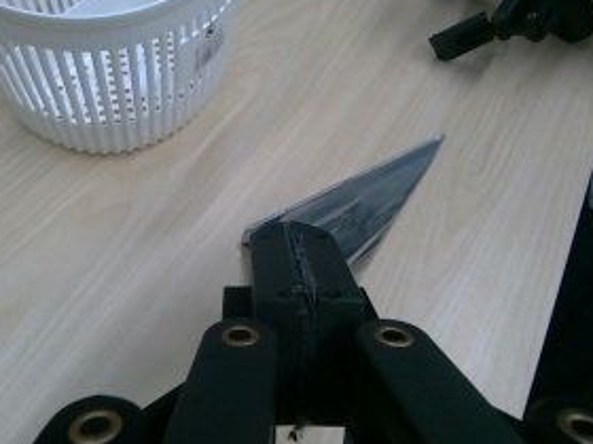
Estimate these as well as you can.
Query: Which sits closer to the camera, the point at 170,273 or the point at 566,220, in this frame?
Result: point at 170,273
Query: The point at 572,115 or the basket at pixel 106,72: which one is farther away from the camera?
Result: point at 572,115
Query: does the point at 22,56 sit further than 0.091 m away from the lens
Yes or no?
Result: yes
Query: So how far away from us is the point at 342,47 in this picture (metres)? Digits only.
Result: 0.360
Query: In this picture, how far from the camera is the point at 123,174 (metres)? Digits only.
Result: 0.265
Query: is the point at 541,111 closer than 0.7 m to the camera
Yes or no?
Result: yes
